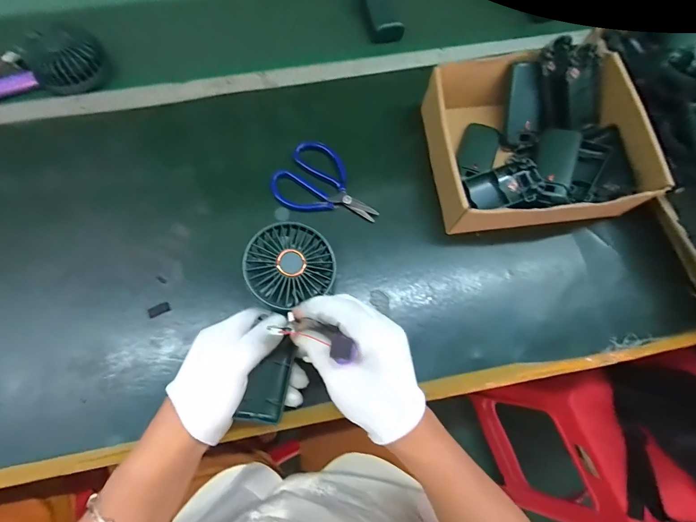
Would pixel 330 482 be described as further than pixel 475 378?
Yes

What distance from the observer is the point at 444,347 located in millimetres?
362

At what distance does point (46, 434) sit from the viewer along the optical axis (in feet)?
1.08

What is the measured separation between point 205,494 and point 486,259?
0.43 metres

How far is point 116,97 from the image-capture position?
1.482 ft

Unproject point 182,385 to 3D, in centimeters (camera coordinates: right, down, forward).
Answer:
(-13.4, 10.0, 27.8)

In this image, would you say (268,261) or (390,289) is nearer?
(268,261)

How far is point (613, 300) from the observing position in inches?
15.03

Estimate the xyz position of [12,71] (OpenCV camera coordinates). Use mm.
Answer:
(-438, -248, 451)

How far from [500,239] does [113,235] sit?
43.9 centimetres

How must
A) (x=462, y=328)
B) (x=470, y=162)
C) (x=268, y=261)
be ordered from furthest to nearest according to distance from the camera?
1. (x=470, y=162)
2. (x=462, y=328)
3. (x=268, y=261)

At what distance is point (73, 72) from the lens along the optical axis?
0.43 m

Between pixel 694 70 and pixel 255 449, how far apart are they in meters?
0.73

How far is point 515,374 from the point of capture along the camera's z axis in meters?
0.35

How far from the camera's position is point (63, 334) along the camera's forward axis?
36.1 centimetres

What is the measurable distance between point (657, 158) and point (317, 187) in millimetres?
351

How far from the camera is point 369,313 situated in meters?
0.28

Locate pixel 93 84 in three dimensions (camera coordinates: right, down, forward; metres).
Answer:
(-0.330, -0.230, 0.449)

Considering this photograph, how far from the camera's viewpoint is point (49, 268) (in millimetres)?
381

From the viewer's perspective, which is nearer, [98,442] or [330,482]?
[98,442]

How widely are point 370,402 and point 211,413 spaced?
0.412 feet

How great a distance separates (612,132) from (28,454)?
2.266 feet

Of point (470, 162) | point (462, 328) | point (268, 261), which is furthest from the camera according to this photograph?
point (470, 162)
